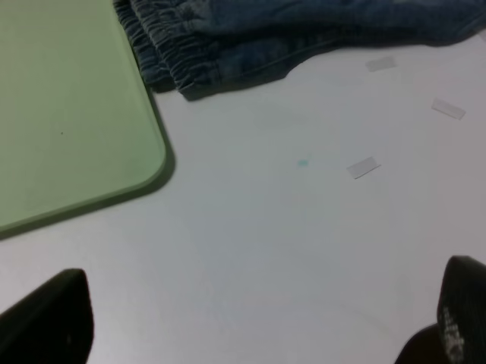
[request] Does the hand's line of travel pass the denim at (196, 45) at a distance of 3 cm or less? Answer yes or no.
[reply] No
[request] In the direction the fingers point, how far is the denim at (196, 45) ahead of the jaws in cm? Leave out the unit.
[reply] 30.5
